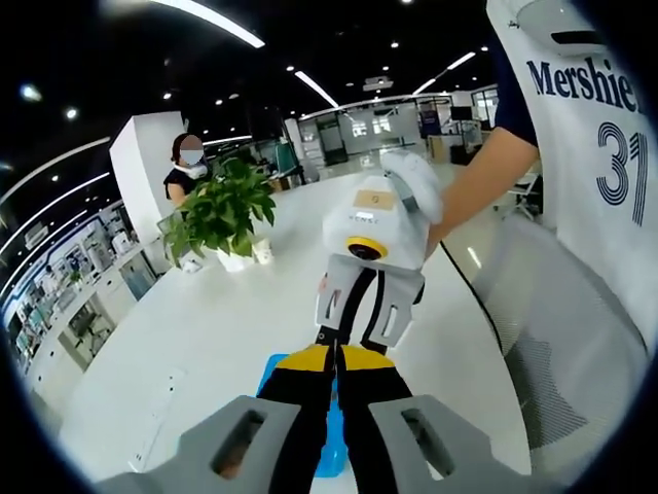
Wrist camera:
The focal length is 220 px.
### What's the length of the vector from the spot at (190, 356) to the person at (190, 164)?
139.0 cm.

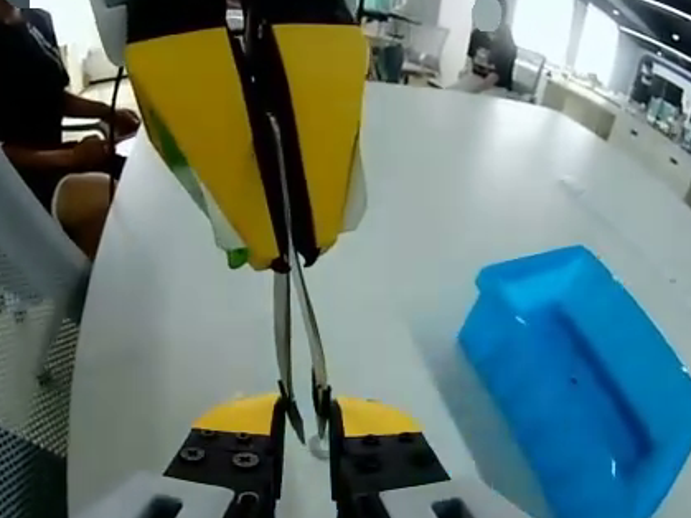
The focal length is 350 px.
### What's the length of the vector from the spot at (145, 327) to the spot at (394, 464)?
17.0 cm.

